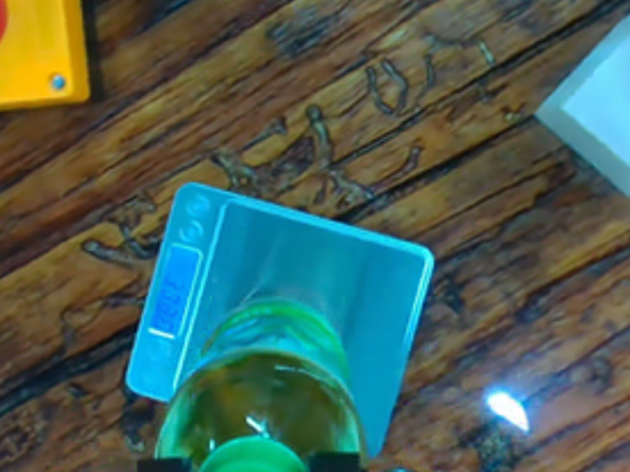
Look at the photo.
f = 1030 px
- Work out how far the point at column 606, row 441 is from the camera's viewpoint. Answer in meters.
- about 0.500 meters
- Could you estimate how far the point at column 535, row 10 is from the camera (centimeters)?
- about 48.5 centimeters
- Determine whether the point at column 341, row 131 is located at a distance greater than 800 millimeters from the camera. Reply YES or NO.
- NO
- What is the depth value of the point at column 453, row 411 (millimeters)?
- about 500 millimeters
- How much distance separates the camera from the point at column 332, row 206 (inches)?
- about 19.4 inches
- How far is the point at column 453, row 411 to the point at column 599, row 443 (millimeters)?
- about 70 millimeters
